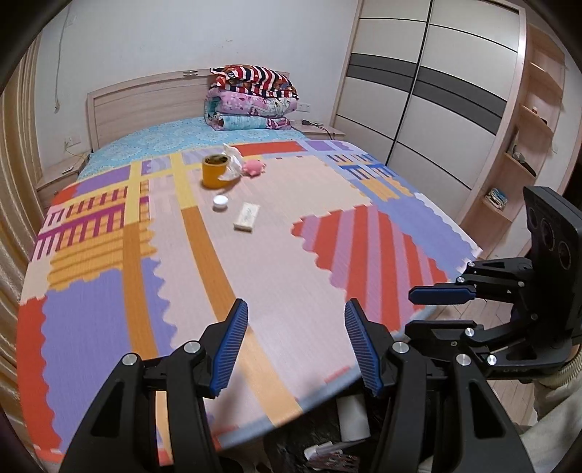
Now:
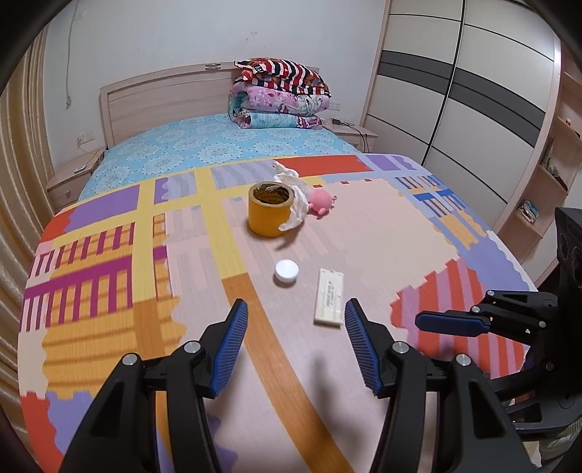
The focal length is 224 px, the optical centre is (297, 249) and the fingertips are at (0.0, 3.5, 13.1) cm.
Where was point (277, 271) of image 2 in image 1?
[214, 201]
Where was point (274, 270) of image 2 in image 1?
[213, 202]
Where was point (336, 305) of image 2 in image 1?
[251, 220]
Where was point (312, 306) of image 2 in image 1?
[234, 220]
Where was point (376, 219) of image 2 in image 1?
[297, 179]
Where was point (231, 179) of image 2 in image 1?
[195, 159]
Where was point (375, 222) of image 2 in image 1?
[295, 180]
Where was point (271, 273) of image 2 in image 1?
[211, 204]
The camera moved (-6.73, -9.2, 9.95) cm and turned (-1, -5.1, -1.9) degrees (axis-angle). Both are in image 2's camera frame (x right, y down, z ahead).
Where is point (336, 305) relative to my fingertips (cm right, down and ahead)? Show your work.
In image 1: (251, 220)
Lens distortion: small
Without the rotation = (251, 220) rotated by (1, 5.1, 1.9) degrees = (272, 215)
Parallax in y = 215 - 305 = -90 px
Pixels from centre = 215 - 249 = -34 px
Depth = (focal length · move down - pixels from centre · move ahead) / parallax = (224 · (-9.2) - (-34) · 9.95) / (-90) = (-2060.8 - (-338.3)) / (-90) = -1722.5 / (-90) = 19.1 cm
Right of the camera = (x - centre x) · depth / focal length = (336 - 297) · 19.1 / 224 = 3.3 cm
Down from the camera = (y - centre y) · depth / focal length = (305 - 249) · 19.1 / 224 = 4.8 cm
From the fingertips = (right, down, depth) - fingertips = (3.3, 4.8, 19.1) - (0.0, 3.5, 13.1) = (3.3, 1.3, 6.0) cm
Would closing now pinch that exact spot? no
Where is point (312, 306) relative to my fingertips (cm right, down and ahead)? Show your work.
In image 1: (234, 220)
Lens distortion: small
Without the rotation = (234, 220) rotated by (1, 5.1, 1.9) degrees = (256, 215)
Parallax in y = 215 - 306 = -91 px
Pixels from centre = 215 - 249 = -34 px
Depth = (focal length · move down - pixels from centre · move ahead) / parallax = (224 · (-9.2) - (-34) · 9.95) / (-91) = (-2060.8 - (-338.3)) / (-91) = -1722.5 / (-91) = 18.9 cm
Right of the camera ≈ 1.3 cm
Down from the camera ≈ 5.0 cm
From the fingertips = (right, down, depth) - fingertips = (1.3, 5.0, 18.9) - (0.0, 3.5, 13.1) = (1.3, 1.5, 5.8) cm
Would closing now pinch that exact spot? no
